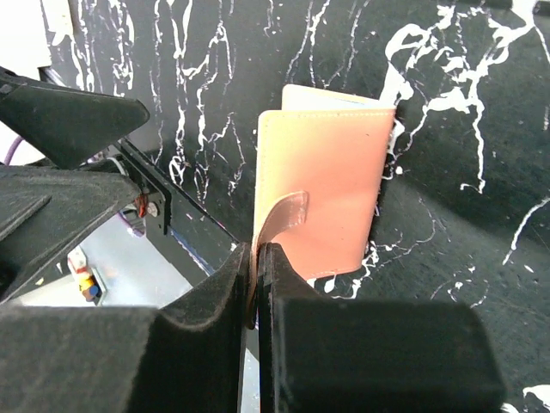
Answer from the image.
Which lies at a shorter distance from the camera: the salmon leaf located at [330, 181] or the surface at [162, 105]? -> Between the surface at [162, 105] and the salmon leaf located at [330, 181], the nearer to the camera turns out to be the salmon leaf located at [330, 181].
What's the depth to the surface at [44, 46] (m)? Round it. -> The z-distance from the camera to the surface at [44, 46] is 0.55 meters.
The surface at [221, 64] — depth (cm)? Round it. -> The distance from the camera to the surface at [221, 64] is 27 centimeters.
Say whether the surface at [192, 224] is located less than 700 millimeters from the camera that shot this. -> yes
